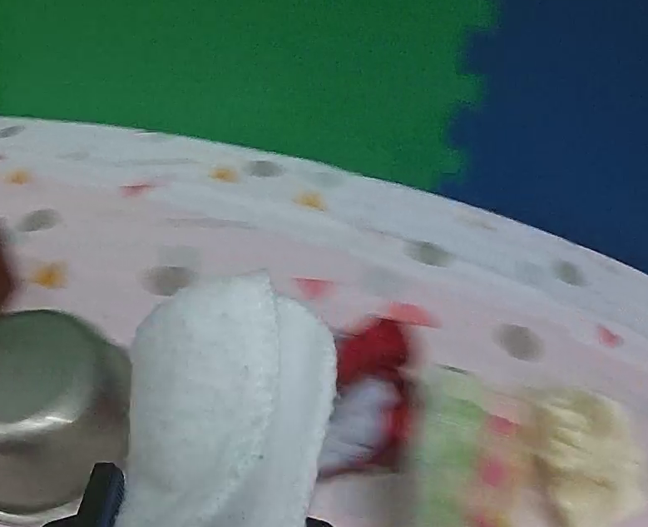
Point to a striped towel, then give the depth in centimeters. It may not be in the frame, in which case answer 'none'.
<473, 481>, 21.4 cm
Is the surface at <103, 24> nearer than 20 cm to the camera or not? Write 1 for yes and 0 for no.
0
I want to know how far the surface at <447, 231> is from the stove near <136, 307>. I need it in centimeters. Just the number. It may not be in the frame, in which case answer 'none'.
none
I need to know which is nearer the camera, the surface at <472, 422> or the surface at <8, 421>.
surface at <8, 421>
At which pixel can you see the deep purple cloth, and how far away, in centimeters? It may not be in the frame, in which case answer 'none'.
none
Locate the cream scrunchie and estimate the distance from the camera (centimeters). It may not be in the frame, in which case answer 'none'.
<590, 456>, 24.1 cm
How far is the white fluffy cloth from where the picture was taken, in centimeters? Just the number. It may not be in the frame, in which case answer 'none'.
8.5
